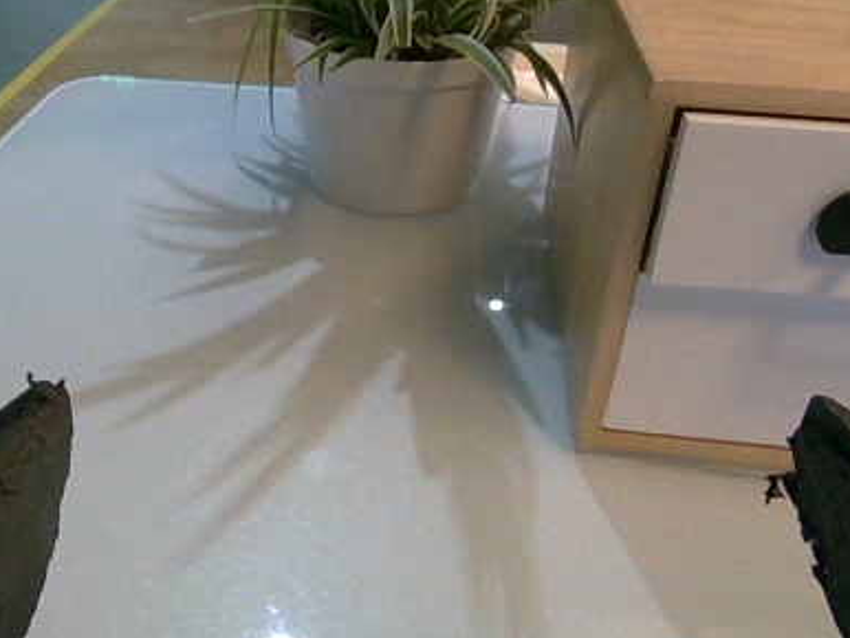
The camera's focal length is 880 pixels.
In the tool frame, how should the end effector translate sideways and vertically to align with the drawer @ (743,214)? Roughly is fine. right by 16 centimeters, down by 10 centimeters
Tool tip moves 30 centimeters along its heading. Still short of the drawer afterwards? nope
